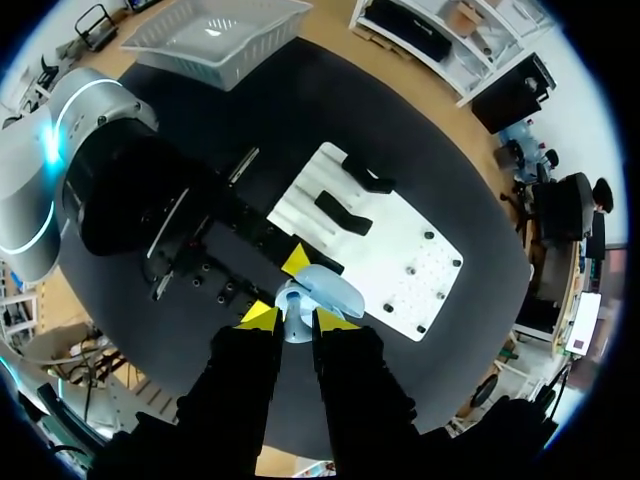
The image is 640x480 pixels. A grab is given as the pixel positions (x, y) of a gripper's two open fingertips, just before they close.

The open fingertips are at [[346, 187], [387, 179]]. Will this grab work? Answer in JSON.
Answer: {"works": false, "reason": "slips"}

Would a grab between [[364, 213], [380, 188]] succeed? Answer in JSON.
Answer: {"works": false, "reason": "finger_hits_object"}

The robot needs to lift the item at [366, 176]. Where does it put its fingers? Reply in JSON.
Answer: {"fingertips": [[355, 191], [369, 166]]}

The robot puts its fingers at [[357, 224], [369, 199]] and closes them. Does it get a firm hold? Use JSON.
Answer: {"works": false, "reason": "finger_hits_object"}

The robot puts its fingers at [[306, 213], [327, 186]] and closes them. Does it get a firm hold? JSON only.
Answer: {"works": true}

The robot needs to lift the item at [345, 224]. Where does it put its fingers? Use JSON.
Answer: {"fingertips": [[328, 229], [347, 201]]}

